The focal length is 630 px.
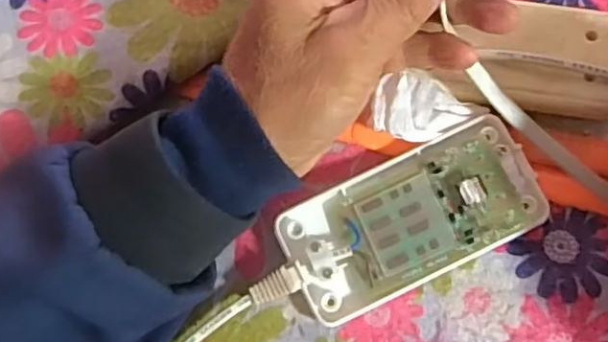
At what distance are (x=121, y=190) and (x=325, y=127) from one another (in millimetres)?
81

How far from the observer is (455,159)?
11.97 inches

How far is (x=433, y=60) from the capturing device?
0.891 ft

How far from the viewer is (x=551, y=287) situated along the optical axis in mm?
305

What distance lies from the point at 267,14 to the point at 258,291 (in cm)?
13.2

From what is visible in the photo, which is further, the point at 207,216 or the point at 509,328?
the point at 509,328

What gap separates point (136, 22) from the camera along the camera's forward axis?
0.31m

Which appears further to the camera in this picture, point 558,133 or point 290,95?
point 558,133

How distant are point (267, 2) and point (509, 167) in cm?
14.3

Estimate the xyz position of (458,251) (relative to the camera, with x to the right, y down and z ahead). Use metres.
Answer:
(0.073, 0.038, 0.297)

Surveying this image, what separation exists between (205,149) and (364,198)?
0.334 ft

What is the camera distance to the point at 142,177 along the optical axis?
0.782 feet

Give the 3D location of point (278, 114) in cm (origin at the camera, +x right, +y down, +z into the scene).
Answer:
(-0.9, -2.1, 23.7)

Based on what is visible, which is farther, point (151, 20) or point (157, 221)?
point (151, 20)

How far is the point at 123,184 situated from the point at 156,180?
0.52 inches

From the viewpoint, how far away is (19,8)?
315 millimetres

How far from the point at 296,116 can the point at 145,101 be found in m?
0.11

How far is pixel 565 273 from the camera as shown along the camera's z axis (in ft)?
1.00

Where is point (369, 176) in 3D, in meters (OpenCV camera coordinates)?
(0.033, 0.003, 0.317)

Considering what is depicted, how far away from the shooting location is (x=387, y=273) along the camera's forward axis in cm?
30.1

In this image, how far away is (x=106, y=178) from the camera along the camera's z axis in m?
0.24
